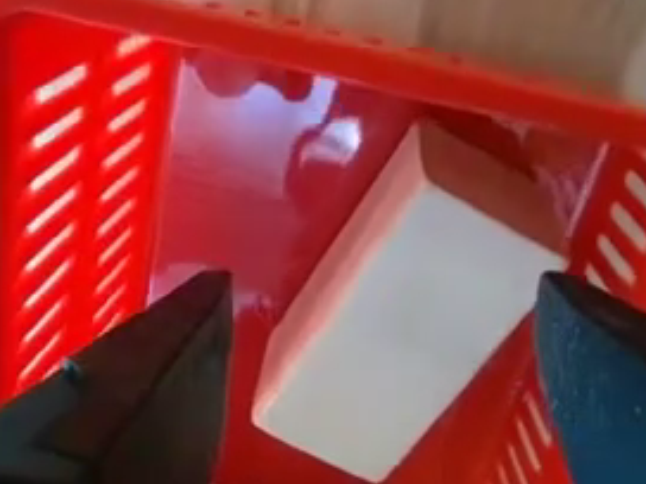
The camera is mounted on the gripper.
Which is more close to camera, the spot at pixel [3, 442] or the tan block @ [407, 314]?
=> spot at pixel [3, 442]
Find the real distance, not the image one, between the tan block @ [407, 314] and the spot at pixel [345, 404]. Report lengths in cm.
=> 2.4
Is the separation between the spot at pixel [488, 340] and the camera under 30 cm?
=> Yes
